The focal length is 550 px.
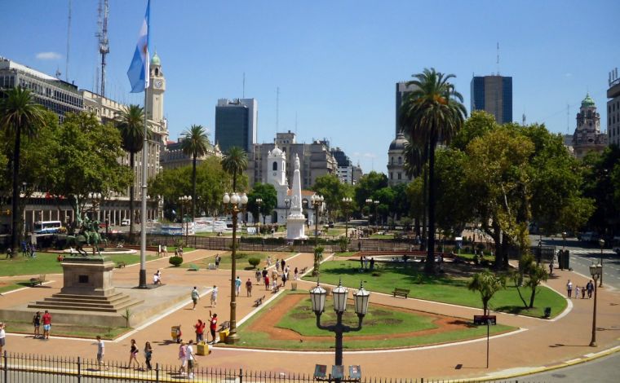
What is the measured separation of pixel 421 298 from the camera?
35969 millimetres

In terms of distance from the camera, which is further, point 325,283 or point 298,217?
point 298,217

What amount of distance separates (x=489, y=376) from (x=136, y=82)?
27283mm

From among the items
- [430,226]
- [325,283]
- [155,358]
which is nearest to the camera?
[155,358]

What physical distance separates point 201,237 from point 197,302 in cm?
4383

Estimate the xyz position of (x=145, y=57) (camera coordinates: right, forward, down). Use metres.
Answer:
(-10.55, 35.50, -8.62)

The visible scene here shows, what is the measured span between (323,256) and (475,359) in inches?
1559

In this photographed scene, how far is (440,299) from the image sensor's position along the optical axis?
35844mm

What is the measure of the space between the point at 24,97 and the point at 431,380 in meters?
50.1

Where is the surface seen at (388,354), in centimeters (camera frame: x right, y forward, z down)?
(325, 2283, 675)

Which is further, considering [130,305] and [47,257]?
[47,257]

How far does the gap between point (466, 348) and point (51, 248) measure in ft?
172

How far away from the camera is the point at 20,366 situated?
67.7 feet

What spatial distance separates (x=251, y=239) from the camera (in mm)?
68688

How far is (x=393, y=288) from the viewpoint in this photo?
131ft

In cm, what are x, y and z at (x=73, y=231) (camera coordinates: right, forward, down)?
(-1756, 4097, 299)

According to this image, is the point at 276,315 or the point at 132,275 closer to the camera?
the point at 276,315

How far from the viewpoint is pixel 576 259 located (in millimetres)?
63438

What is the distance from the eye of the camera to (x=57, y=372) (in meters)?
19.5

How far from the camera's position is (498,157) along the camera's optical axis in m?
47.3

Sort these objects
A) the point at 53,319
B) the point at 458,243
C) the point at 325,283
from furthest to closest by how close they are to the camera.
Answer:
the point at 458,243 > the point at 325,283 > the point at 53,319

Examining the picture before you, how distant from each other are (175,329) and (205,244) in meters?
45.0

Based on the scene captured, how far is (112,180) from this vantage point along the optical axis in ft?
218
